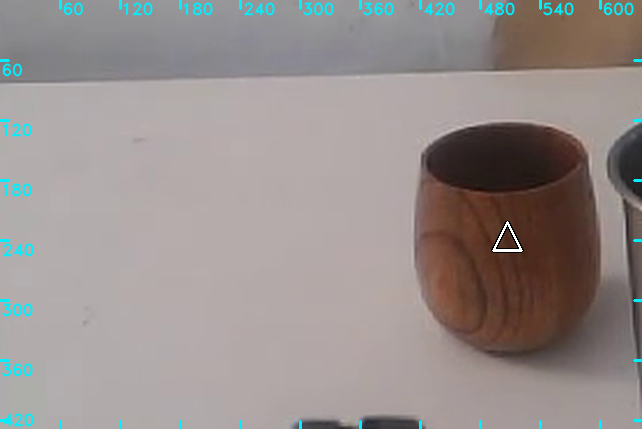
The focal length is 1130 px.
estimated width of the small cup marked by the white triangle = 71 mm.
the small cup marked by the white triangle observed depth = 421 mm.
